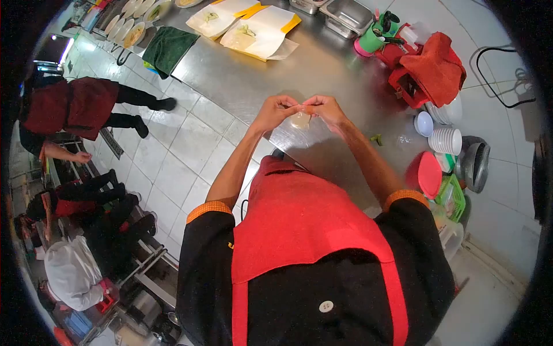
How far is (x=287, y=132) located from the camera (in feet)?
1.728

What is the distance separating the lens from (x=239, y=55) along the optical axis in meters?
0.475

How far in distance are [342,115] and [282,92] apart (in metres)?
0.212

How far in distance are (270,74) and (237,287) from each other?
548 mm

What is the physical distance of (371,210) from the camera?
1.788 feet

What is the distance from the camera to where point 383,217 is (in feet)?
1.084

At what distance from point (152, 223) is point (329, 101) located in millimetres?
2058

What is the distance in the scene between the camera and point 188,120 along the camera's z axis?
1.403 meters

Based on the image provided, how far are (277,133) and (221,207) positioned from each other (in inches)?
11.44

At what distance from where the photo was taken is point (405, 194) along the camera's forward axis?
0.301 meters

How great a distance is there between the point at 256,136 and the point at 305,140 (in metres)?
0.183

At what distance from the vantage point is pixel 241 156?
15.47 inches

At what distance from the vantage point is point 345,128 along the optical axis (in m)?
0.387

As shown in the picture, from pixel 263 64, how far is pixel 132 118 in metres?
1.737

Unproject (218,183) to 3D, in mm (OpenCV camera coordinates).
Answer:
(-130, 7, 379)

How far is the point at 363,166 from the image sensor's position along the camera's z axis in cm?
39.1

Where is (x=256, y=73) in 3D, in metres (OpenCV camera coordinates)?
(-0.066, -0.339, 0.486)

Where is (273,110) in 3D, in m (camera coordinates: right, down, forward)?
(-0.009, -0.163, 0.398)
